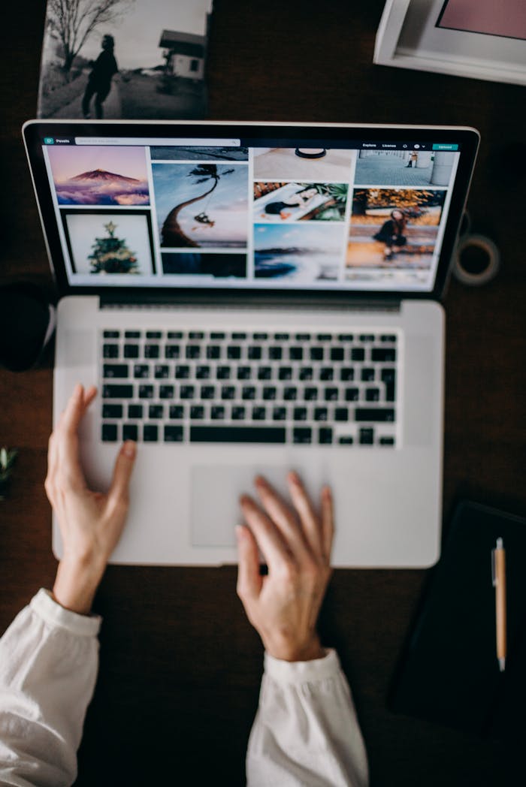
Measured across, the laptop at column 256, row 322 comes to 42.8 centimetres.
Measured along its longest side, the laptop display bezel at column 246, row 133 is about 34.2 centimetres.
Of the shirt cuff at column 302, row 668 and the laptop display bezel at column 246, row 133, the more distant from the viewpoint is the shirt cuff.
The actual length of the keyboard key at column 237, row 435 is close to 8.8 centimetres.
